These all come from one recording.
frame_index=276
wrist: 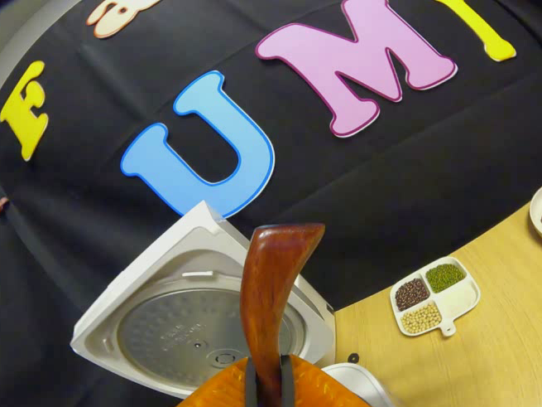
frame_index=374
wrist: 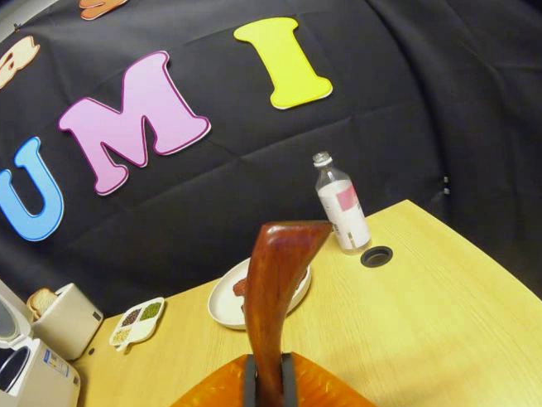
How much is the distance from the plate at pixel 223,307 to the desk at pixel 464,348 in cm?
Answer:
approximately 39.2 cm
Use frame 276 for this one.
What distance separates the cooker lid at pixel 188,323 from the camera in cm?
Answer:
approximately 19.5 cm
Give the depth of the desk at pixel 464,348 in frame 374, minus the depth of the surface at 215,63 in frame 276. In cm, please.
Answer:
-29.9 cm
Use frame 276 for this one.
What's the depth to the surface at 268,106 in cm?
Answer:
approximately 49.7 cm
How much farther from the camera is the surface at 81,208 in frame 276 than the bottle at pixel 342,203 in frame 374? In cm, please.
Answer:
11.8 cm
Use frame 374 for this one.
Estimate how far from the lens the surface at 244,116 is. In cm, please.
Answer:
approximately 59.4 cm
